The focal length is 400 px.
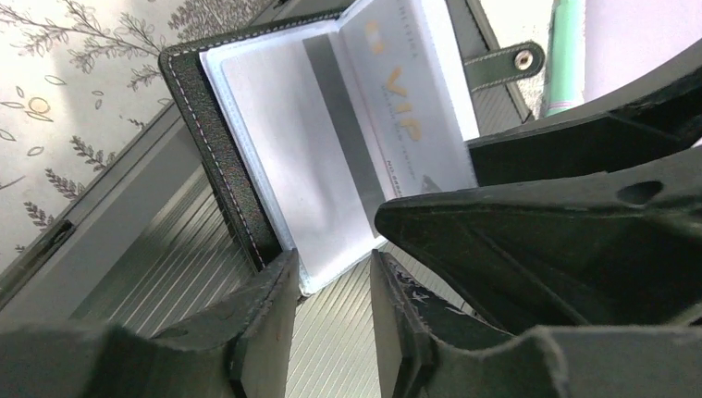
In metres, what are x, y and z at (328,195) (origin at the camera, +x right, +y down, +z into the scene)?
(-0.009, -0.001, 0.156)

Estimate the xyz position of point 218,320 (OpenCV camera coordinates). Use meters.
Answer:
(-0.027, 0.025, 0.079)

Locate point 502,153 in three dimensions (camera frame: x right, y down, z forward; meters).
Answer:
(0.055, -0.017, 0.146)

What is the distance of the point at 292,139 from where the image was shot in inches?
5.71

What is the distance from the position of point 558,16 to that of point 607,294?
57.3 centimetres

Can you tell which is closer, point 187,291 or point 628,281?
point 628,281

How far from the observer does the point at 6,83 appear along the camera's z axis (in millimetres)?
174

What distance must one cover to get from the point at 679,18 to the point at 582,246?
2.257 ft

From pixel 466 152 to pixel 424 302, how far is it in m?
0.061

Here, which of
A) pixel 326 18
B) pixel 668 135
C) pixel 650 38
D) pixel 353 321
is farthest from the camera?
pixel 650 38

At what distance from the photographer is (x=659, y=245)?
9.1cm

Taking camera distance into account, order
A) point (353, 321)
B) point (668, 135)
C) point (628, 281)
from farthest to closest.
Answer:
1. point (353, 321)
2. point (668, 135)
3. point (628, 281)

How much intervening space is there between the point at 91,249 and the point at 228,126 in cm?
5.8

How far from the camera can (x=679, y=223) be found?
8.5 cm

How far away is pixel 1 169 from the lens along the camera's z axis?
175 mm

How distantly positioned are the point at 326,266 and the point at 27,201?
0.147 metres

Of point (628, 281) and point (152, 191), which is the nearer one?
point (628, 281)

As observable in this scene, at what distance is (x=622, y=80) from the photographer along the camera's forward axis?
2.124 feet

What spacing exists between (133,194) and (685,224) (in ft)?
0.493

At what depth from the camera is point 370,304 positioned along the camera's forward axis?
19.6 cm

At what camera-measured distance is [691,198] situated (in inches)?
3.16

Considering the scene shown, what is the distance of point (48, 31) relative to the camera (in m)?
0.183

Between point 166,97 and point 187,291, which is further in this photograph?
point 166,97
